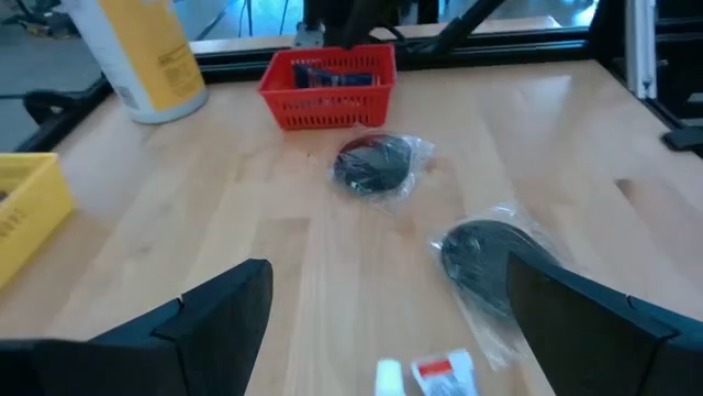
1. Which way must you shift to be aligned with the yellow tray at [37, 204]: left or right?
left
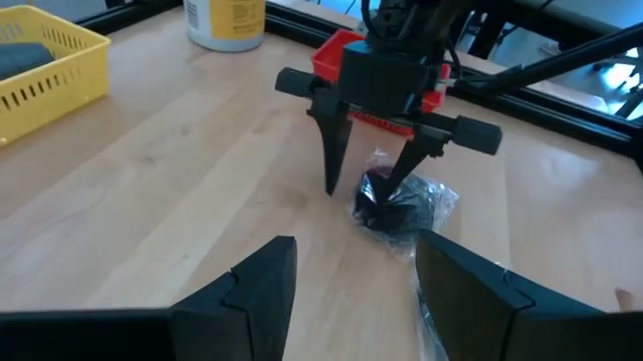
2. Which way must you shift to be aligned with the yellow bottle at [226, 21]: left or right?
left
